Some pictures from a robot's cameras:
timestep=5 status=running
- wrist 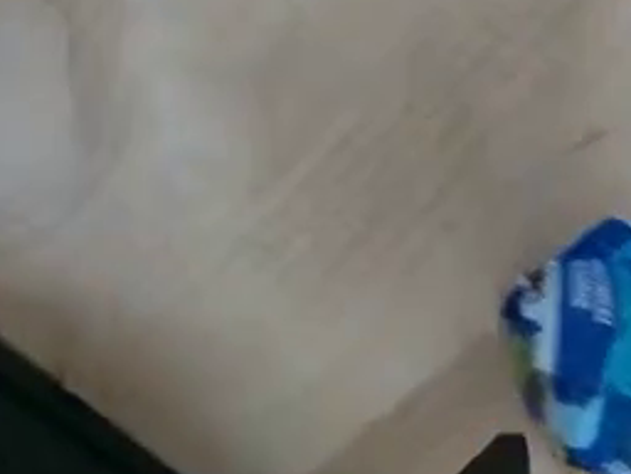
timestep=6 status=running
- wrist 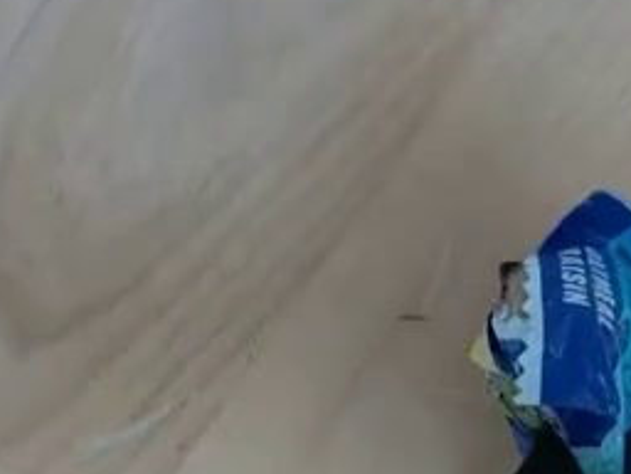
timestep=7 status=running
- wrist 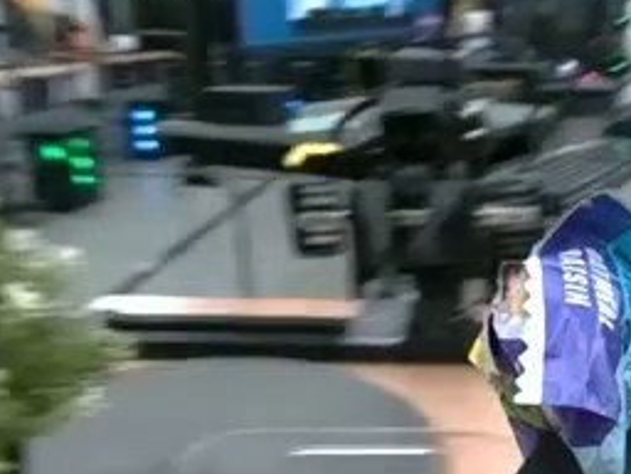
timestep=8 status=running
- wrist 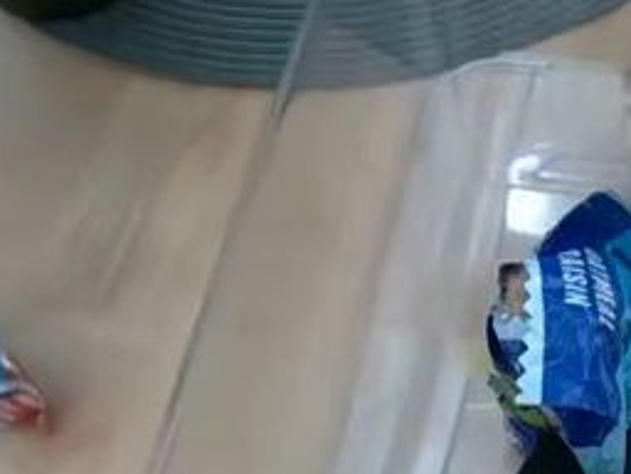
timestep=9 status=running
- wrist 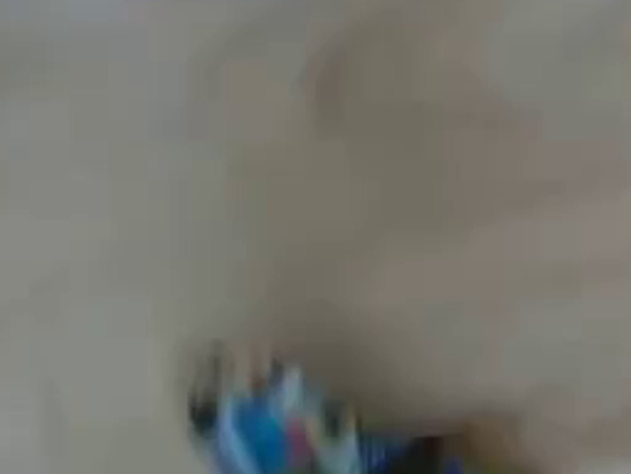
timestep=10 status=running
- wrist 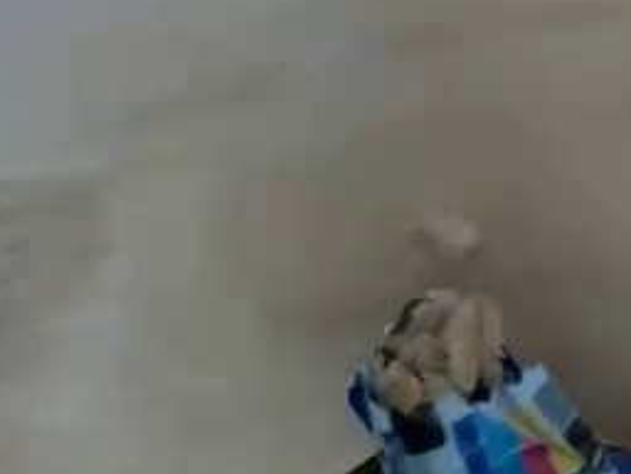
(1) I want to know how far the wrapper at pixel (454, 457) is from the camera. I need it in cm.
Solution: 7.8cm.
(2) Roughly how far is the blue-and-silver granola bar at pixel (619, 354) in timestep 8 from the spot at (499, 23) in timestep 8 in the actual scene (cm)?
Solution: 23.3cm.
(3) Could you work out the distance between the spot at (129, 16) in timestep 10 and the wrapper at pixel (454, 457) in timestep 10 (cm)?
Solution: 6.1cm.
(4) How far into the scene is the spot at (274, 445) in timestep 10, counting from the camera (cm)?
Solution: 11.9cm.
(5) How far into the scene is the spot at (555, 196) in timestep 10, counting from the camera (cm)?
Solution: 9.7cm.
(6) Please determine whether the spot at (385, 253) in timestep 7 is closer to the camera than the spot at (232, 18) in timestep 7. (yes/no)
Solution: Yes.
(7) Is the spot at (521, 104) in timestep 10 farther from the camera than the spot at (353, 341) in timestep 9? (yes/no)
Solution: No.
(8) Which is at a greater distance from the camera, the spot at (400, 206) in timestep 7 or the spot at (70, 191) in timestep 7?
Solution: The spot at (70, 191) in timestep 7.
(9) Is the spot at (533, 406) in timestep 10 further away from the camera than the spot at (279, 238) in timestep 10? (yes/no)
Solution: No.
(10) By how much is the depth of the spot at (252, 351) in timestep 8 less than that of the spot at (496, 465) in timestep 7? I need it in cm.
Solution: 30.8cm.
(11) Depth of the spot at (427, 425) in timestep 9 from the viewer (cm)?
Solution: 16.6cm.
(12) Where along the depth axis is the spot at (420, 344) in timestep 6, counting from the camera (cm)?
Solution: 12.1cm.
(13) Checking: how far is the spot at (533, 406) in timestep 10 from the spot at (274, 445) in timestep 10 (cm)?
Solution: 4.8cm.
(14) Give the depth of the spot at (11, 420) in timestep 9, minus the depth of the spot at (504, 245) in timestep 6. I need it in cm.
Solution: 5.9cm.
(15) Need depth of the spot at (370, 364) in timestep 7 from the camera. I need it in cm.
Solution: 77.4cm.
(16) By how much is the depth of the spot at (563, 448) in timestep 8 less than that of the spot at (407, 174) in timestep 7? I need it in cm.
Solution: 48.8cm.
